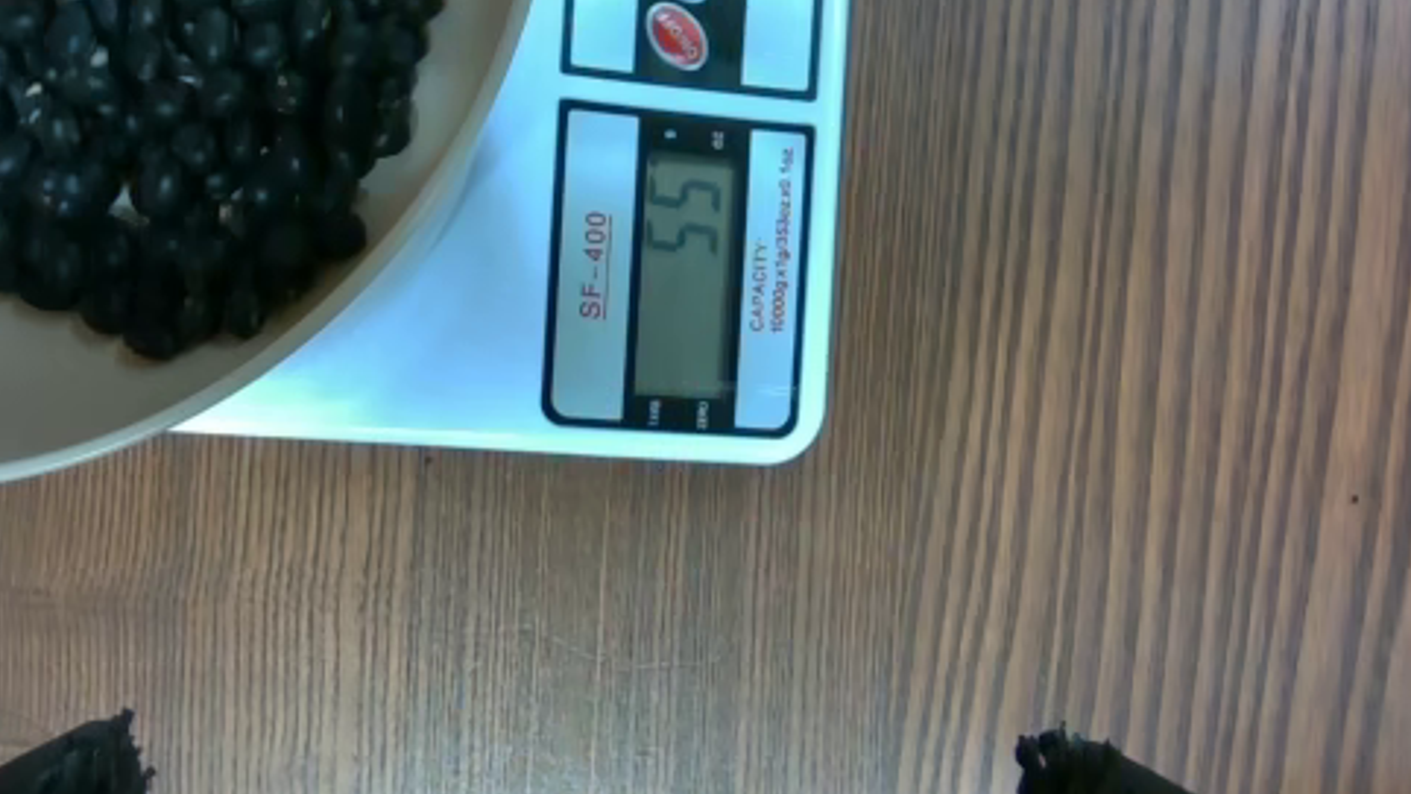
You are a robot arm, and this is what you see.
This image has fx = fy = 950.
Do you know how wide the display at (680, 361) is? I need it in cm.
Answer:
1.9 centimeters, roughly.
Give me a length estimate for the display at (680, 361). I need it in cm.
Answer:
Around 5.1 centimeters long.
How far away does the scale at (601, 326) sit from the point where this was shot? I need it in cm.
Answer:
Close to 20.0 centimeters.
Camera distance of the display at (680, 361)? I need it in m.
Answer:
About 0.203 meters.
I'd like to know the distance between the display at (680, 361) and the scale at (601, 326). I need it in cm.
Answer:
That's roughly 1.8 centimeters.
